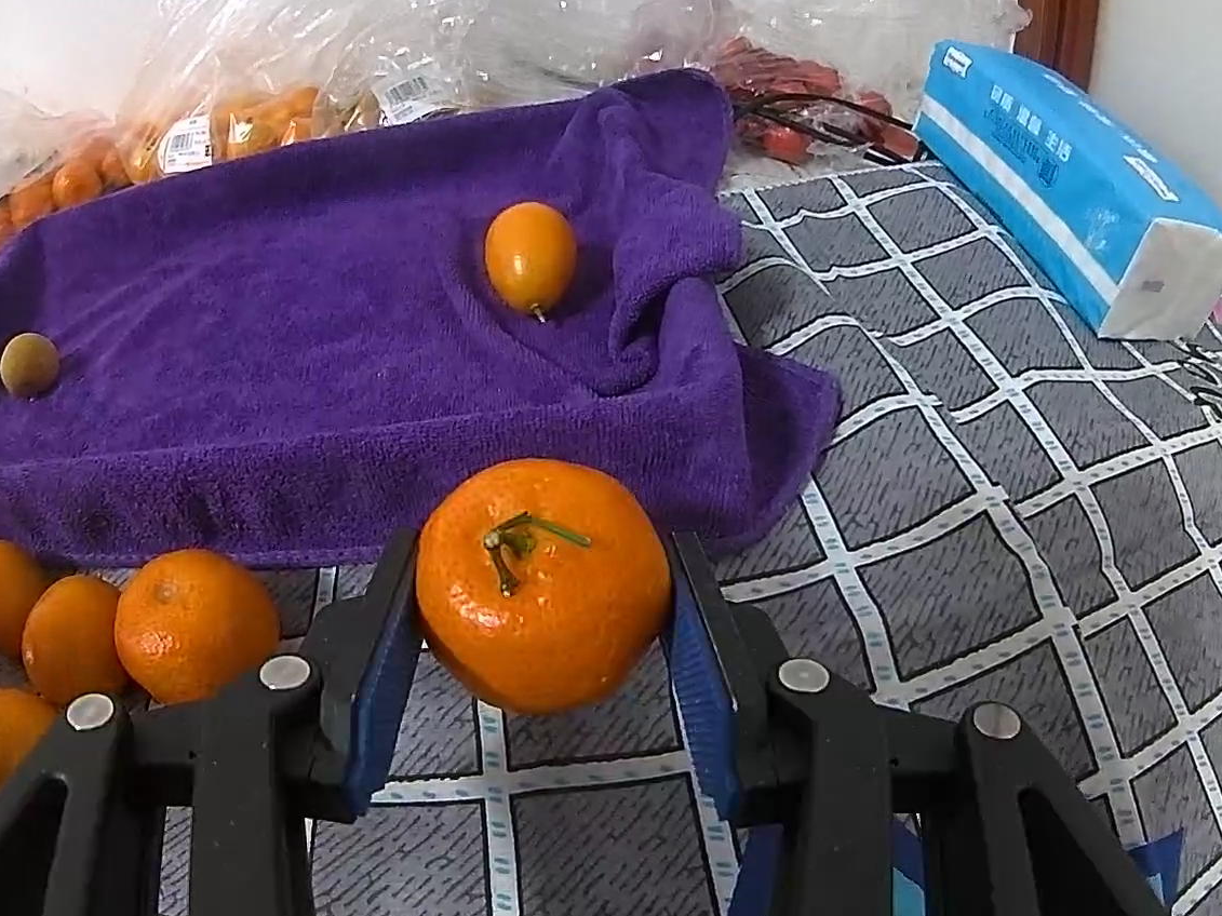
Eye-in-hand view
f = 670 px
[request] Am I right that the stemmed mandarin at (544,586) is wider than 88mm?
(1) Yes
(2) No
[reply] (2)
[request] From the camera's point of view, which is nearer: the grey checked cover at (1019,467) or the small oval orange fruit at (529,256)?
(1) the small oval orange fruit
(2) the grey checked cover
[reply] (2)
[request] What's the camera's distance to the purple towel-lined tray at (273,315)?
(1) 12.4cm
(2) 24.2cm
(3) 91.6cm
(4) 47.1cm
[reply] (2)
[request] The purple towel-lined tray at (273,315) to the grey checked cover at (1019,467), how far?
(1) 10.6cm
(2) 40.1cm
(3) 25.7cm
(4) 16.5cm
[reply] (3)
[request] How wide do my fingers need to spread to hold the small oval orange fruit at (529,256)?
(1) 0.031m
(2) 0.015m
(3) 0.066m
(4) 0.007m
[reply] (1)
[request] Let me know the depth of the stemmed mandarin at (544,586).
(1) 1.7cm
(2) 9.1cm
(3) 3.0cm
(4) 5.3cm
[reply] (2)
